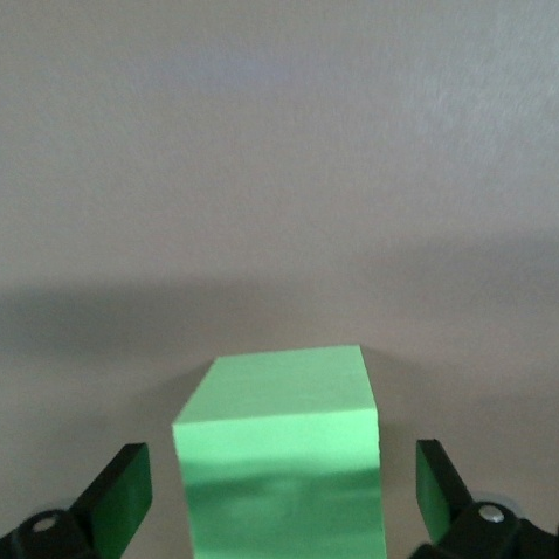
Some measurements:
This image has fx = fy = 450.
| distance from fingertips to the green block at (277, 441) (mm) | 39 |
